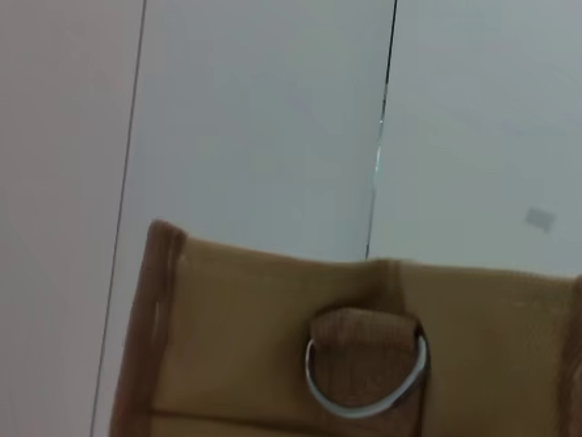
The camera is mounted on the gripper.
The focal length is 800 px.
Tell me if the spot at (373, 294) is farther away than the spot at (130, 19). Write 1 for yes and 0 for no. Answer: 0
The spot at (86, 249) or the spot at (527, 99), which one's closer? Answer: the spot at (86, 249)
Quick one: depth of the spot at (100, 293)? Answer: approximately 0.614 metres
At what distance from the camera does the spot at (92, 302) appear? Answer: approximately 0.608 metres
